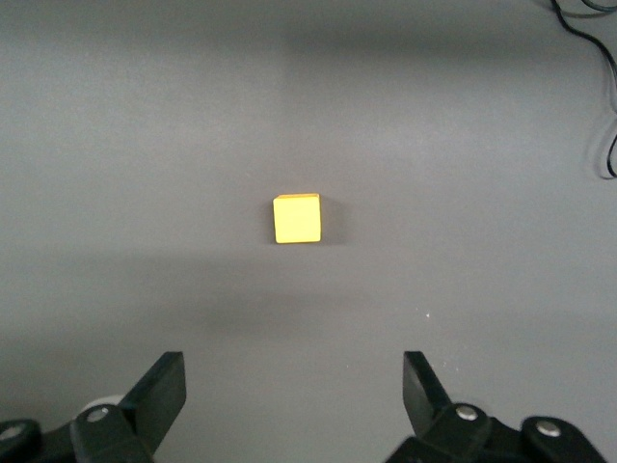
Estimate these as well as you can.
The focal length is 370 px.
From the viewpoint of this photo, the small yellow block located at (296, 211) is 41.8 centimetres away.
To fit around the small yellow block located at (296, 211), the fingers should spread 5.0 centimetres.
